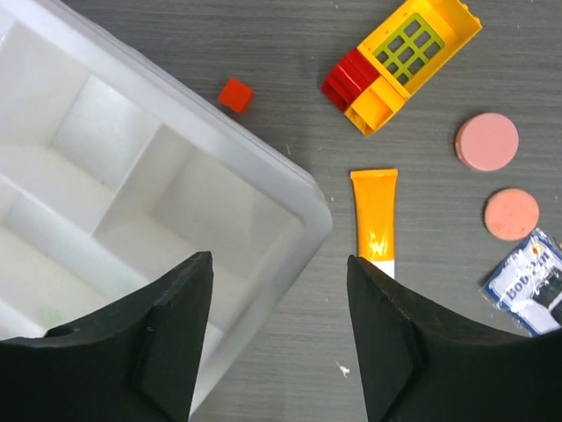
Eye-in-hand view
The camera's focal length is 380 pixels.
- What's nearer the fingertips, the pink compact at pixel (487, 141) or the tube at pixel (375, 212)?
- the tube
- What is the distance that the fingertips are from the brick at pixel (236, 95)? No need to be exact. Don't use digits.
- ten inches
